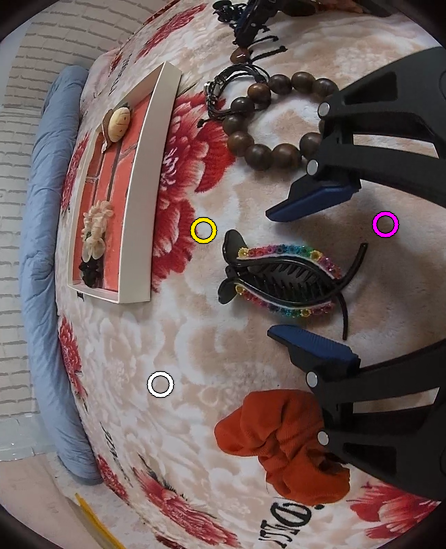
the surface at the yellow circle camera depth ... 6 inches
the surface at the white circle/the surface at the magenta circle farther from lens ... the surface at the white circle
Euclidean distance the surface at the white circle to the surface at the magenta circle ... 9 inches
